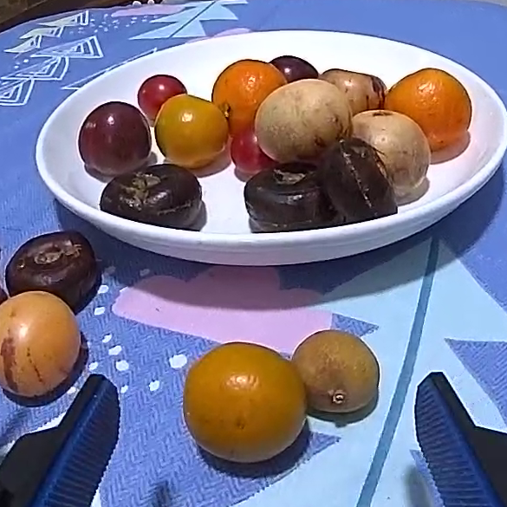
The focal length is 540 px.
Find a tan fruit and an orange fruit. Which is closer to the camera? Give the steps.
Tan fruit: pixel (302, 117), depth ≈ 21.8 cm
Orange fruit: pixel (244, 395), depth ≈ 14.1 cm
Compare the depths: 14.1 < 21.8
Closer to the camera: orange fruit
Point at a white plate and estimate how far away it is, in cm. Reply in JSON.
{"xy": [224, 238], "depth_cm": 18.6}
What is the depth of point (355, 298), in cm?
21.1
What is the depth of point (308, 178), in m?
0.22
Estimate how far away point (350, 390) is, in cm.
15.8
